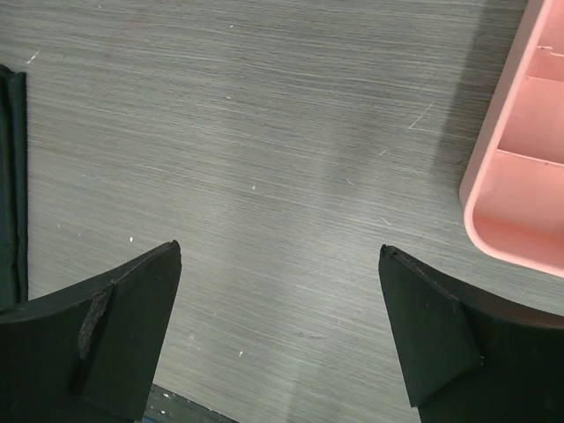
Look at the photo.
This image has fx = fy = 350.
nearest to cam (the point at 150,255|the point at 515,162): point at 150,255
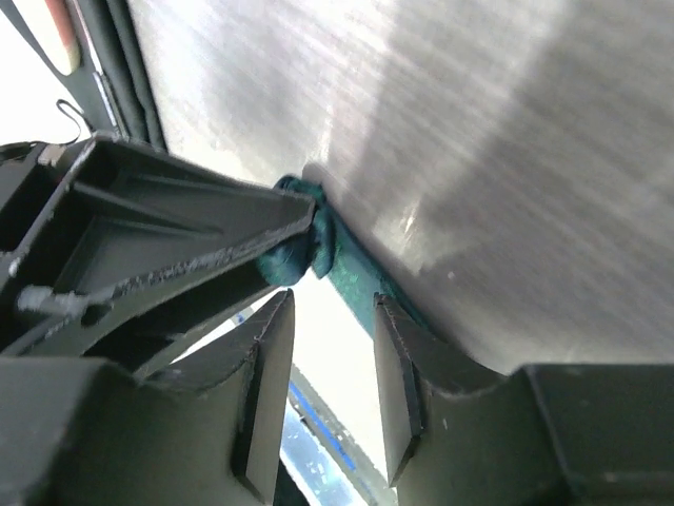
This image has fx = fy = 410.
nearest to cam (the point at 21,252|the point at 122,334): point at 21,252
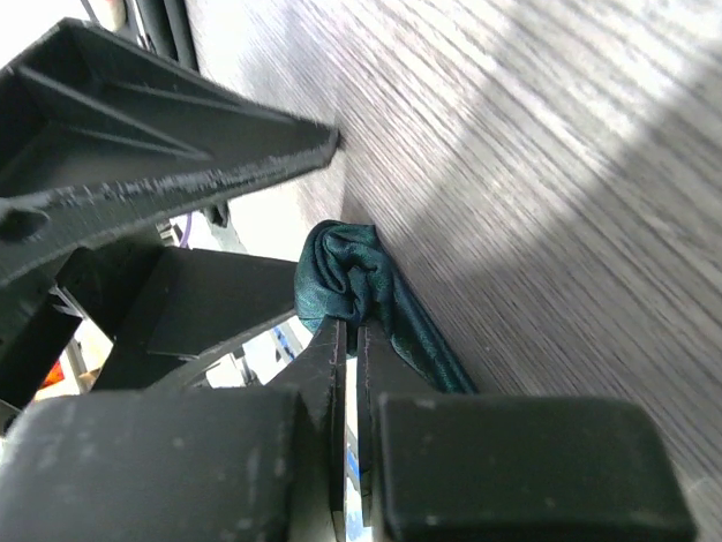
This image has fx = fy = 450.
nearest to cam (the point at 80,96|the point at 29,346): point at 80,96
